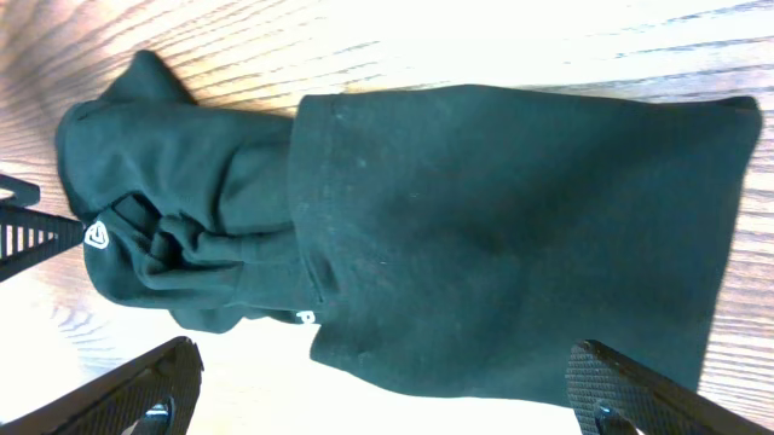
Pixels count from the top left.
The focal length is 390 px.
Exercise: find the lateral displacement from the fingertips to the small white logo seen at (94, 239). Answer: 0.189 m left.
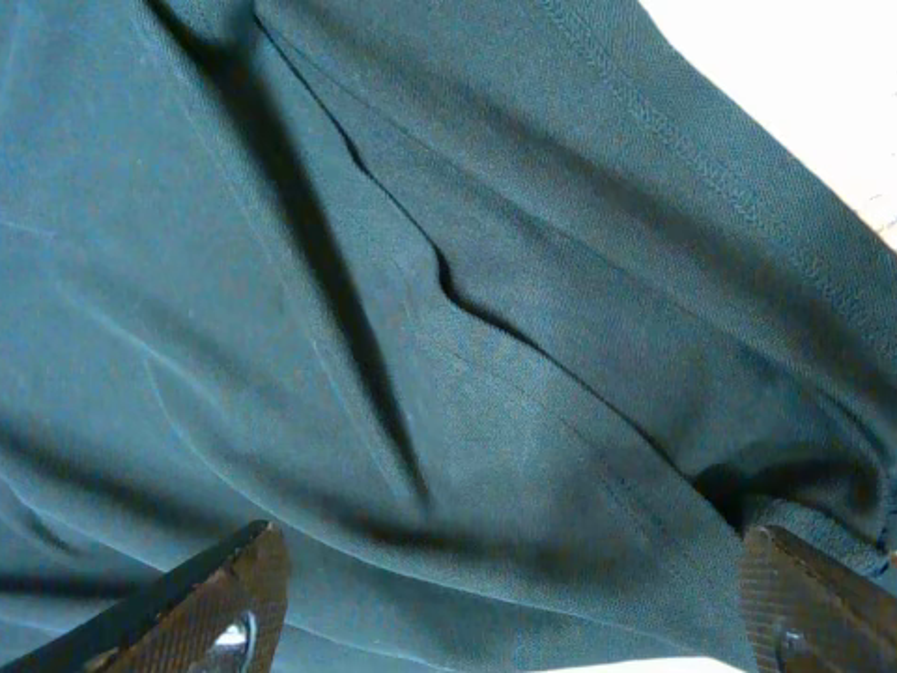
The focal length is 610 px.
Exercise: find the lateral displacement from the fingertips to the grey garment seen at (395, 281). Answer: 0.039 m left.
